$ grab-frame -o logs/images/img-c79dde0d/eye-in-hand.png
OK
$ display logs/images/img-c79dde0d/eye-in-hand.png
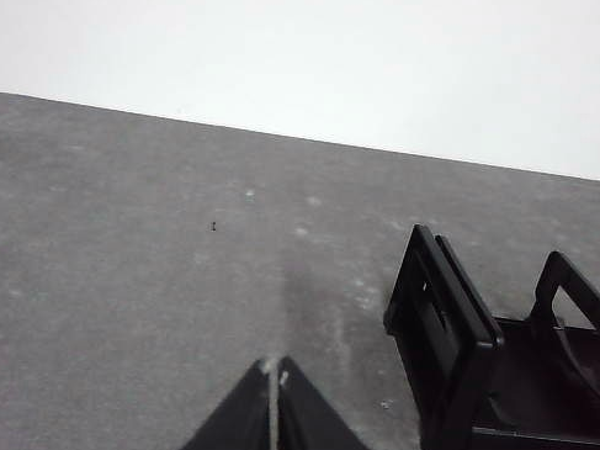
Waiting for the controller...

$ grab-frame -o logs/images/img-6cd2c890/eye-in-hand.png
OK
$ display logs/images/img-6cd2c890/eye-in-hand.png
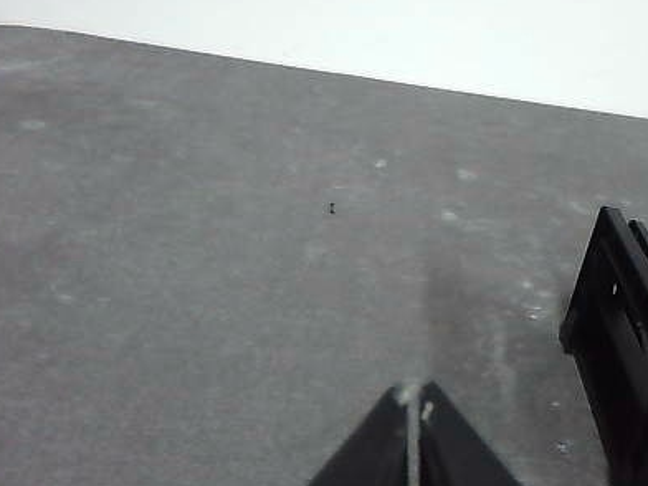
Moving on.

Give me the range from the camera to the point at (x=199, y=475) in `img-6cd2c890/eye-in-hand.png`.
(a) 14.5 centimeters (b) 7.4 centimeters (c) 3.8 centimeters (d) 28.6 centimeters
d

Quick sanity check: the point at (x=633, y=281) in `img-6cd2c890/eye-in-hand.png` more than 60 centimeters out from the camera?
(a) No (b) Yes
a

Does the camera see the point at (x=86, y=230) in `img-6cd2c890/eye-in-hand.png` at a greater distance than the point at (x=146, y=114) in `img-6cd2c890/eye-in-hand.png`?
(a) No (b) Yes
a

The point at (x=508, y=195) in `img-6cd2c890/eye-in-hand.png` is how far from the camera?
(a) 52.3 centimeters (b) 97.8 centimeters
a

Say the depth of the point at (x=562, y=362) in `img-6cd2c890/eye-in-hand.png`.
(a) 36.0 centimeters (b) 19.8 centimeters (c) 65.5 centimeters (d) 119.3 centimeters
a

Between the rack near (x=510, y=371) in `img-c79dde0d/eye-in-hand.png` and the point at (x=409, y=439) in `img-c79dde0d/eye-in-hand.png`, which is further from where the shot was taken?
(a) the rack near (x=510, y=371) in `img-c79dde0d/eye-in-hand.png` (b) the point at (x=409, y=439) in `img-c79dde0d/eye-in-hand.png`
a

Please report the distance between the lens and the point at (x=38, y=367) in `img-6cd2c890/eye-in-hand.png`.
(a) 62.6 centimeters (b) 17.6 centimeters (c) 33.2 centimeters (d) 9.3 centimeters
c

